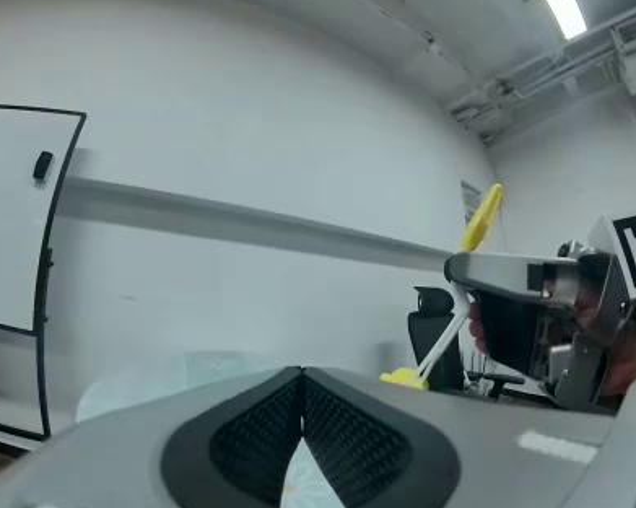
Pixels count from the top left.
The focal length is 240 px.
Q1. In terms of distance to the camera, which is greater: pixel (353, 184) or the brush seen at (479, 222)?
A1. pixel (353, 184)

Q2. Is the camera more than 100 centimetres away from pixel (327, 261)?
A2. yes

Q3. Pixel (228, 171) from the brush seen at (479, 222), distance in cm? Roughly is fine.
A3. 131

